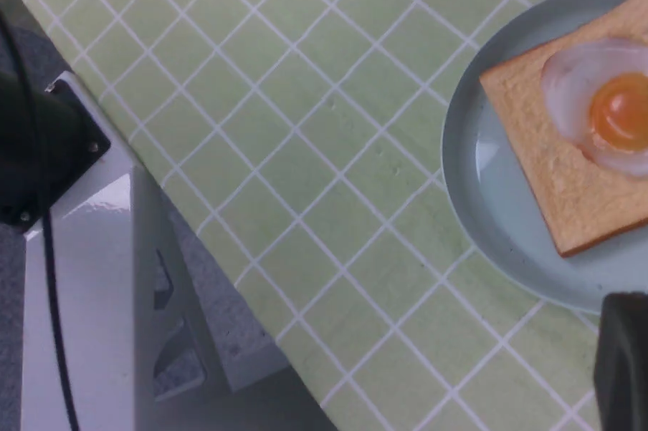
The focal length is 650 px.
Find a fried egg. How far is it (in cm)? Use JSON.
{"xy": [629, 109], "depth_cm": 32.8}
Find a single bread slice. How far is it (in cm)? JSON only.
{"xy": [558, 181], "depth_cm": 34.7}
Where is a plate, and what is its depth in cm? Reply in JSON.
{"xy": [522, 230], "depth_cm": 36.5}
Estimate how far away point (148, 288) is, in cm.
46.4
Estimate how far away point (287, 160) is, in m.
0.43
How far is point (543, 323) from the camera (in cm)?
35.0
